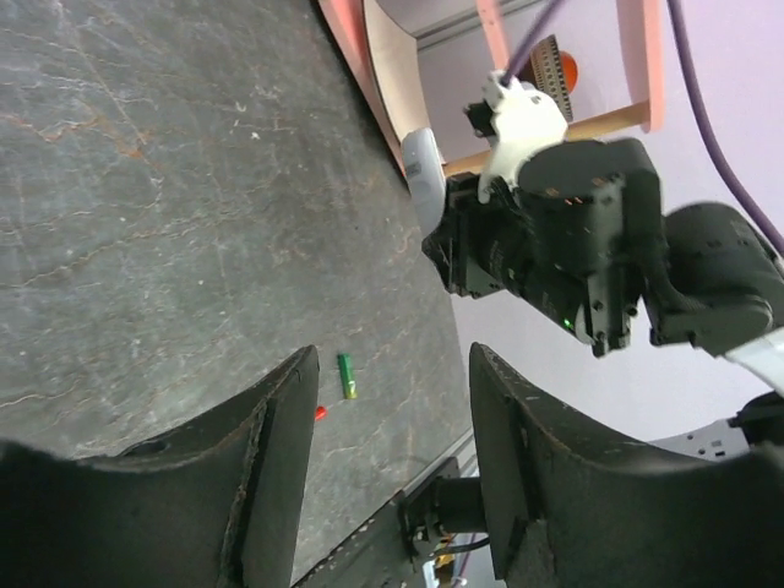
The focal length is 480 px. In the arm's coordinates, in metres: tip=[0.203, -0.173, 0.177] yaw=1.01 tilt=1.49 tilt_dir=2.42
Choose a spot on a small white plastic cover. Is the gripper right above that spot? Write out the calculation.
Small white plastic cover: at (423, 168)
Where the gripper would land: (45, 424)
Gap right in the picture: about 0.176 m
Gap up in the picture: about 0.262 m
Picture right, in the arm's axes = (cos(yaw), sin(yaw)) = (cos(1.01), sin(1.01)) = (0.532, 0.847)
Picture up, in the arm's axes = (-sin(yaw), cos(yaw)) = (-0.847, 0.532)
Move = gap right * picture right + gap up * picture up = 0.176 * (0.532, 0.847) + 0.262 * (-0.847, 0.532) = (-0.128, 0.288) m
New position = tip + move = (0.203, -0.173) + (-0.128, 0.288) = (0.075, 0.115) m
Length of the move = sqrt((-0.128)^2 + 0.288^2) = 0.315 m
Lined up (within 0.02 m)? 0.315 >= 0.02, so no
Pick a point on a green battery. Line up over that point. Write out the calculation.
Green battery: at (344, 360)
Where the gripper would land: (45, 424)
Gap right in the picture: about 0.240 m
Gap up in the picture: about 0.119 m
Picture right, in the arm's axes = (cos(yaw), sin(yaw)) = (cos(1.01), sin(1.01)) = (0.532, 0.847)
Picture up, in the arm's axes = (-sin(yaw), cos(yaw)) = (-0.847, 0.532)
Move = gap right * picture right + gap up * picture up = 0.240 * (0.532, 0.847) + 0.119 * (-0.847, 0.532) = (0.027, 0.267) m
New position = tip + move = (0.203, -0.173) + (0.027, 0.267) = (0.230, 0.094) m
Length of the move = sqrt(0.027^2 + 0.267^2) = 0.268 m
Lined up to begin with (within 0.02 m)? 0.268 >= 0.02, so no
